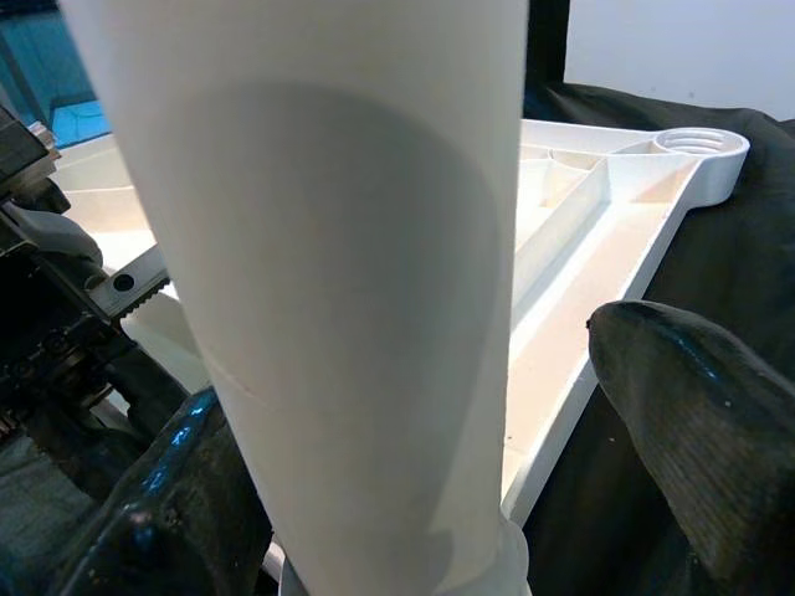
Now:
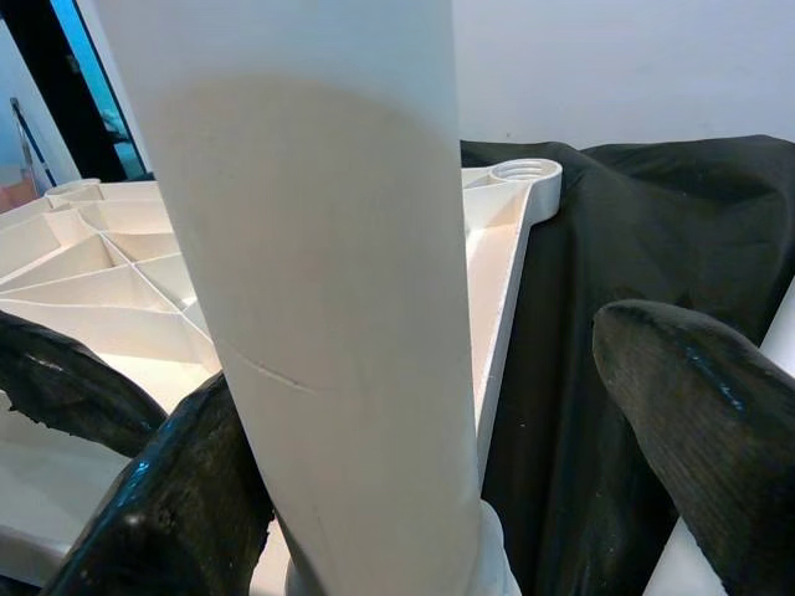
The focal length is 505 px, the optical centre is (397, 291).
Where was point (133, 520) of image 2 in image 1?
on the gripper
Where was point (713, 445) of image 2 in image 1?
on the gripper
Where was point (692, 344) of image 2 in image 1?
on the gripper
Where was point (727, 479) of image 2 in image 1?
on the gripper
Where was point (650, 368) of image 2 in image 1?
on the gripper
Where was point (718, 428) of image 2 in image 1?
on the gripper
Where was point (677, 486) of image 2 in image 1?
on the gripper
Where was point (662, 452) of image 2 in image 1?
on the gripper
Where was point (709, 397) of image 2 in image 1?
on the gripper
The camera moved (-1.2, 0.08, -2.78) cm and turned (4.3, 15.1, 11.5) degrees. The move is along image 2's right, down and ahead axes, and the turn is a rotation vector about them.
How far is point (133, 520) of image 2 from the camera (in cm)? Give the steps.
Same point in image 1: it moves with the camera, so can't triangulate
Depth by eye ≈ 5.6 cm
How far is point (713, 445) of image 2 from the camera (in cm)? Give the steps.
Same point in image 1: it moves with the camera, so can't triangulate
Depth by eye ≈ 6.4 cm
